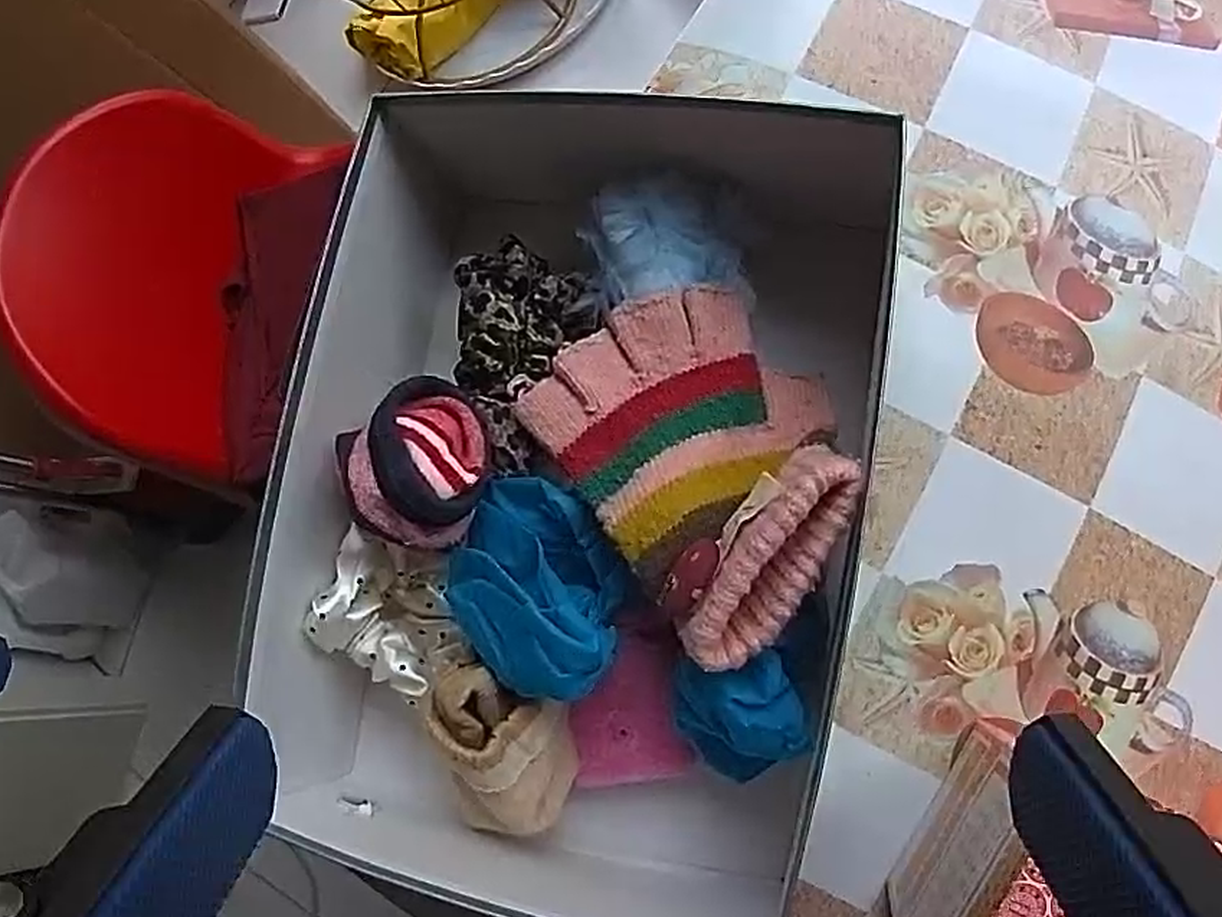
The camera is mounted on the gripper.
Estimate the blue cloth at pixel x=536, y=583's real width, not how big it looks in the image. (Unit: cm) about 6.3 centimetres
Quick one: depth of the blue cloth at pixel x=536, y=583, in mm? about 309 millimetres
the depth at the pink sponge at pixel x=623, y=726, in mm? about 335 millimetres
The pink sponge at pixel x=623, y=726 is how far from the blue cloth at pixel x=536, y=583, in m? about 0.072 metres
